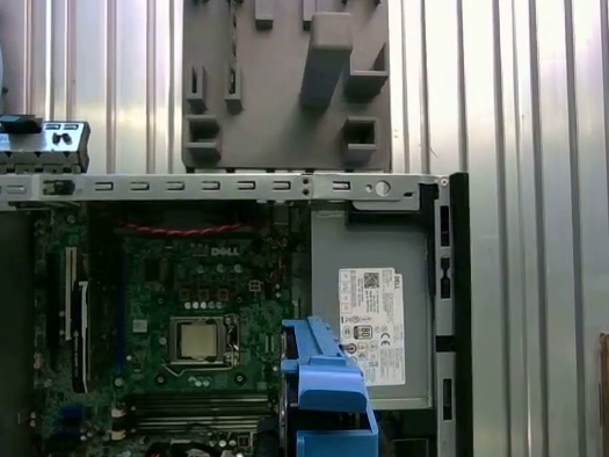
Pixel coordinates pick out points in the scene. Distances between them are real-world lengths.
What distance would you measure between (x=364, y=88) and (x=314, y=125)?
6.0cm

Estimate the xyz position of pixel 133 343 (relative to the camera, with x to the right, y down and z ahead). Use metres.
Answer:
(-0.161, 0.109, 0.424)

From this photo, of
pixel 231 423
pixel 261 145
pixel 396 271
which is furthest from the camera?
pixel 261 145

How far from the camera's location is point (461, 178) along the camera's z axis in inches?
11.73

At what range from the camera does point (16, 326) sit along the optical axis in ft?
1.290

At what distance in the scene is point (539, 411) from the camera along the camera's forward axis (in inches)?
18.33

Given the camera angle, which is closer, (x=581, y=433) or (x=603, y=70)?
(x=581, y=433)

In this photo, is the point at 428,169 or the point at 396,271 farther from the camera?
the point at 428,169

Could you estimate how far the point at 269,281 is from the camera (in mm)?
437

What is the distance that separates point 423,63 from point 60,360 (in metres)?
0.464

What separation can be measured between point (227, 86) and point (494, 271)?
32.4 cm

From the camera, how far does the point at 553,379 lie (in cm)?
46.9

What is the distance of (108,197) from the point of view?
28.1 cm

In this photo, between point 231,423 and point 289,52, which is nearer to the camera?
point 231,423

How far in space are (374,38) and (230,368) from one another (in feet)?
1.175

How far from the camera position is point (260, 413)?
0.424 m

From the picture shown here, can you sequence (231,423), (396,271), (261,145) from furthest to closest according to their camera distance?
1. (261,145)
2. (231,423)
3. (396,271)

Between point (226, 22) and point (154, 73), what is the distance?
0.088 m

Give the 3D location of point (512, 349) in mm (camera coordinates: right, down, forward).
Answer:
(213, 125, 468)

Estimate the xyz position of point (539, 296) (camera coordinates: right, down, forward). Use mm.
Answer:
(244, 70, 474)

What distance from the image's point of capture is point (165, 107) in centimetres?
46.1

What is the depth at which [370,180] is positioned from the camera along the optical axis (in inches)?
11.54

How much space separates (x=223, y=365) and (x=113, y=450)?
12.8cm
